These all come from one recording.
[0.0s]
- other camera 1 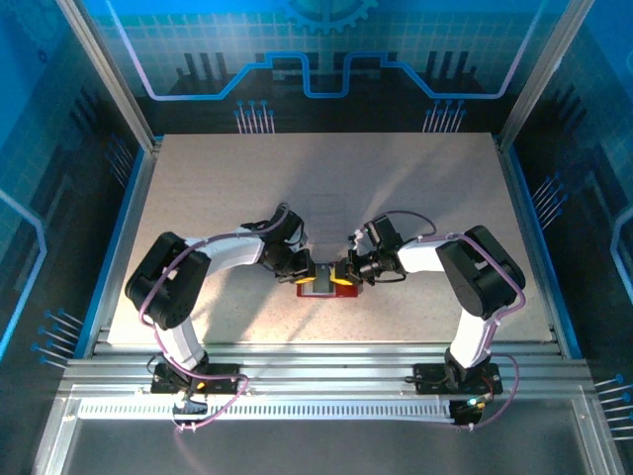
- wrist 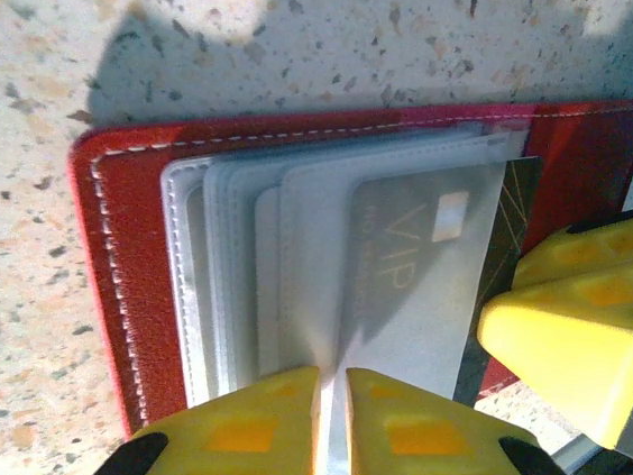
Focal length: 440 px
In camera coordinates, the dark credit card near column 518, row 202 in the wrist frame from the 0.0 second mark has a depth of 106 millimeters.
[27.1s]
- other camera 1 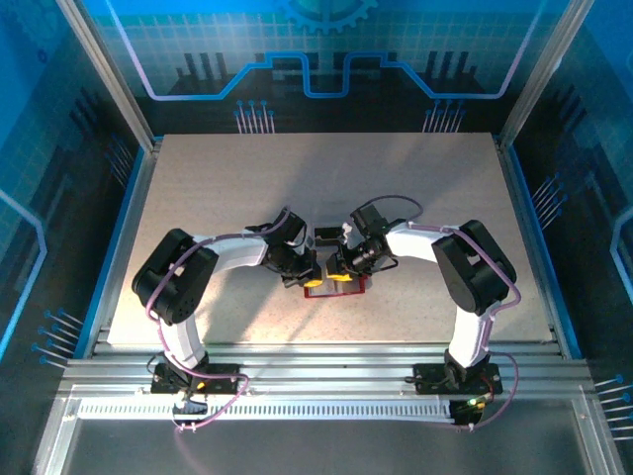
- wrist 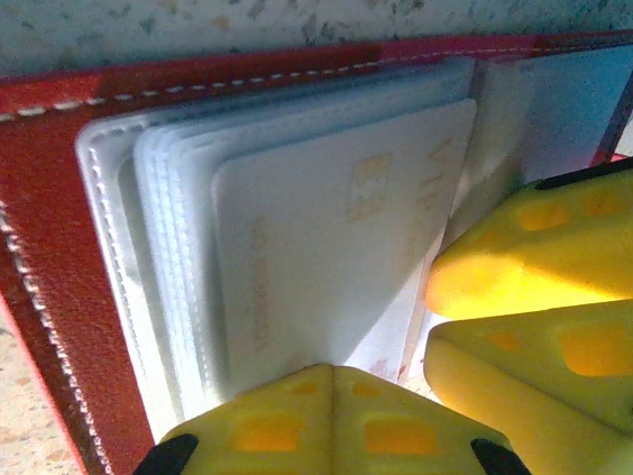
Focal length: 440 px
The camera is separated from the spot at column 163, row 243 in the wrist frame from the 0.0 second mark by 73 millimeters.
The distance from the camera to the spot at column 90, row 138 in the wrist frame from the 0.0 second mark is 62 millimeters.
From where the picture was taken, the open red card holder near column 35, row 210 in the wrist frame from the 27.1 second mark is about 51 millimeters away.
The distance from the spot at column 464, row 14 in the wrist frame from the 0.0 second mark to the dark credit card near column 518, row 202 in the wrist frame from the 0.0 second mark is 46 millimeters.
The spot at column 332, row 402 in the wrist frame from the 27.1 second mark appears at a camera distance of 75 millimeters.
